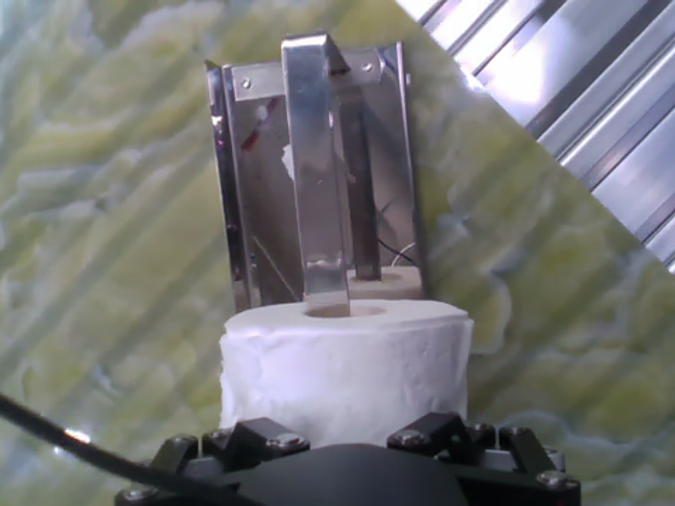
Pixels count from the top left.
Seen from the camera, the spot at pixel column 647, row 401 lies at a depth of 33.0cm.
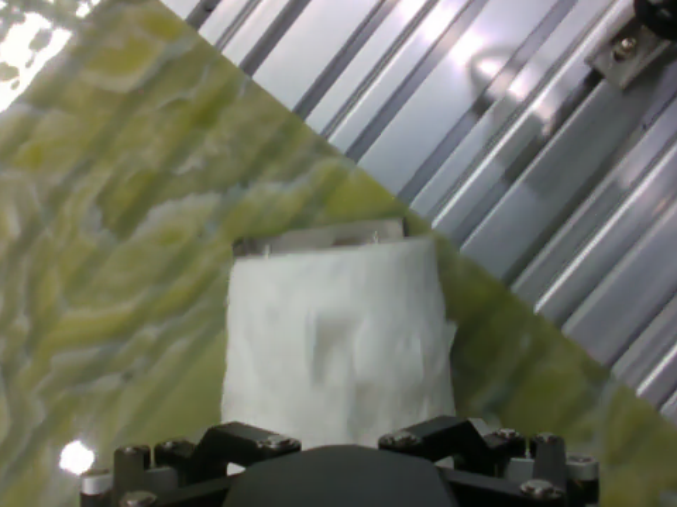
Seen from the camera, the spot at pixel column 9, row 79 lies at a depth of 37.1cm.
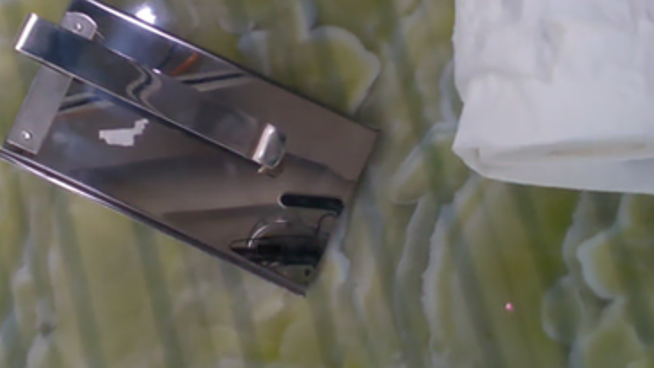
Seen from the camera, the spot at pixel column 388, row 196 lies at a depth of 43.3cm.
